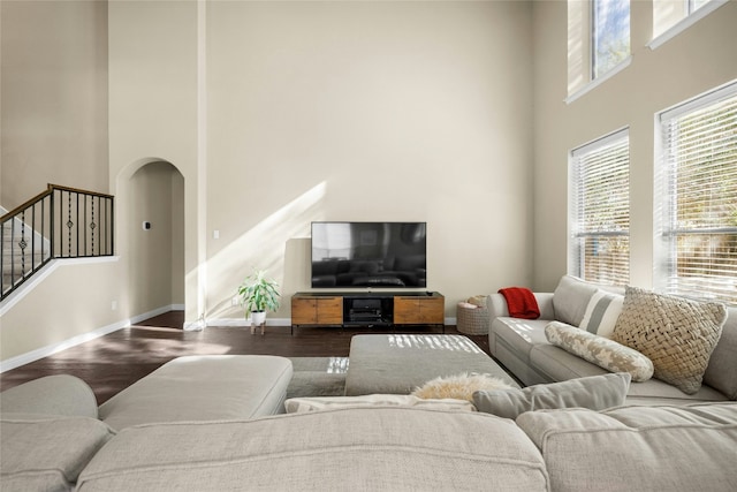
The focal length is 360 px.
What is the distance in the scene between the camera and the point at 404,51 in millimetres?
5004

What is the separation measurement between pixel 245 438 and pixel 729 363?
233 cm

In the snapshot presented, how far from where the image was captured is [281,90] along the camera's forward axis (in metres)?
4.97

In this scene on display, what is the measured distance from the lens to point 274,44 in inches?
196

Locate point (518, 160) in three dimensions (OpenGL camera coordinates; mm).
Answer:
(2099, 1190, -5000)

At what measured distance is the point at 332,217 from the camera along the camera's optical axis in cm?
496

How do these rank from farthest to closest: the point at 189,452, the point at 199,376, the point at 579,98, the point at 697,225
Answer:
the point at 579,98
the point at 697,225
the point at 199,376
the point at 189,452

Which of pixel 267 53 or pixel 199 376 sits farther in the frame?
pixel 267 53

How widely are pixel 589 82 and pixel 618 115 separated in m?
0.81

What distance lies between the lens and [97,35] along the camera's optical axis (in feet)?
16.1

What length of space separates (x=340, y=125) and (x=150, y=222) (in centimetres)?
331

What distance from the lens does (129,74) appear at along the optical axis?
15.7 feet

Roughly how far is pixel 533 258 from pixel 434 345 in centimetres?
309

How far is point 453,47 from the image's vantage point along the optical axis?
500 cm

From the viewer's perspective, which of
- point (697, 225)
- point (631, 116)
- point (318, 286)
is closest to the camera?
point (697, 225)

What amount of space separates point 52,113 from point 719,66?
711cm

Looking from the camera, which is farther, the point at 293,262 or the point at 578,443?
the point at 293,262

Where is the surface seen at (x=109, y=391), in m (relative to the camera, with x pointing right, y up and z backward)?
(-2.03, -1.14, -2.82)

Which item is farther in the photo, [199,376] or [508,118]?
[508,118]

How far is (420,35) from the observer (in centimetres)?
500

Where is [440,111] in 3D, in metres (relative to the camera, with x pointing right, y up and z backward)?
(1.01, 1.88, -5.01)

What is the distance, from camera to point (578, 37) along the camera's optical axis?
4016 mm

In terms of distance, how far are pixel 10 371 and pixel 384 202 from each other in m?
4.25
